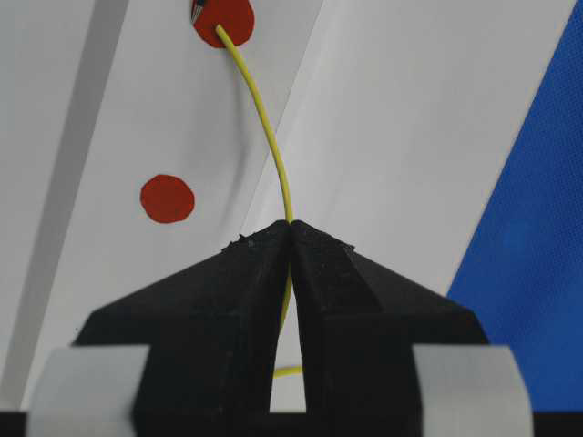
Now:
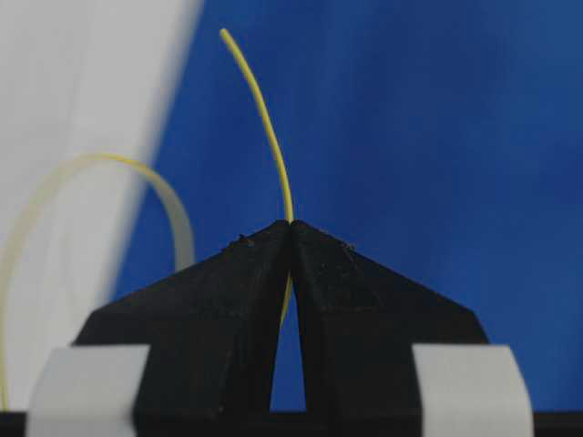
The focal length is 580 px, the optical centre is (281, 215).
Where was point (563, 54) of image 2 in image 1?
out of view
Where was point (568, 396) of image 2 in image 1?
out of view
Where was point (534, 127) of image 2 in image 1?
out of view
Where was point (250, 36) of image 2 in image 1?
[539, 251]
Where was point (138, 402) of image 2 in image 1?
on the gripper
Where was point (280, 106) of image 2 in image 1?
[555, 326]
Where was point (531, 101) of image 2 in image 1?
out of view
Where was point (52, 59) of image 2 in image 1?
hidden
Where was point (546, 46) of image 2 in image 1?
out of view
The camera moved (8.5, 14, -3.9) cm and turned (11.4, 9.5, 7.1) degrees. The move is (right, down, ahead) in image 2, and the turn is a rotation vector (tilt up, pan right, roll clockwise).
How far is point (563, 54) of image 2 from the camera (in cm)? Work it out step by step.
In image 1: out of view, so can't triangulate
Estimated depth ≈ 31.6 cm
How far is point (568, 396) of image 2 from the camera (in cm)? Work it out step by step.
In image 1: out of view, so can't triangulate
Estimated depth ≈ 33.8 cm
